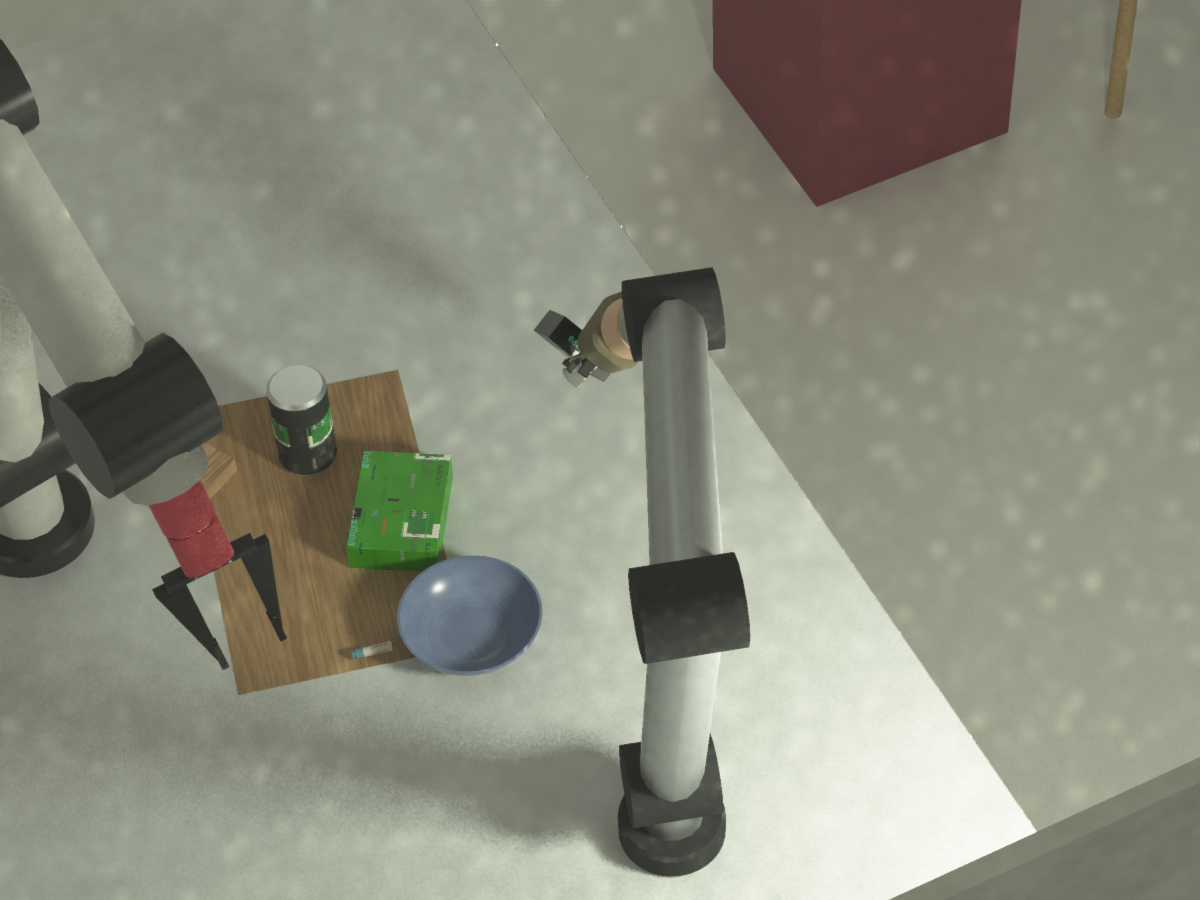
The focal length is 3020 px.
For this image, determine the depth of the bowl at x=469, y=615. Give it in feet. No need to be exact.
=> 11 feet
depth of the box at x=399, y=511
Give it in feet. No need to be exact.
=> 11 feet
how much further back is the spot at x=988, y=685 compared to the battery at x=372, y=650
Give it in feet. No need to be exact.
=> 3 feet
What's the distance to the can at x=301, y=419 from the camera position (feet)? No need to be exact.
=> 11 feet
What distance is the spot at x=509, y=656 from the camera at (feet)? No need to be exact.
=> 11 feet
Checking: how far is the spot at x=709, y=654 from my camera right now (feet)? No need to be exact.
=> 9 feet
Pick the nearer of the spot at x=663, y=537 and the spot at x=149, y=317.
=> The spot at x=663, y=537
